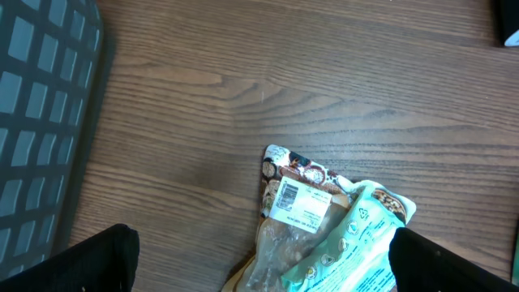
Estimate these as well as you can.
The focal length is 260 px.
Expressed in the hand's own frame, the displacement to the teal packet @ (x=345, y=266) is 2.8 inches right, 4.6 inches down and 3.3 inches forward.
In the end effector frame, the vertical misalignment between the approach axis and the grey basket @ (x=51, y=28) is 2.6 inches up.
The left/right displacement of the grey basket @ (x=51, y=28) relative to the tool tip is 6.0 inches left.
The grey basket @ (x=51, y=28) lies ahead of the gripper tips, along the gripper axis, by 5.4 inches.
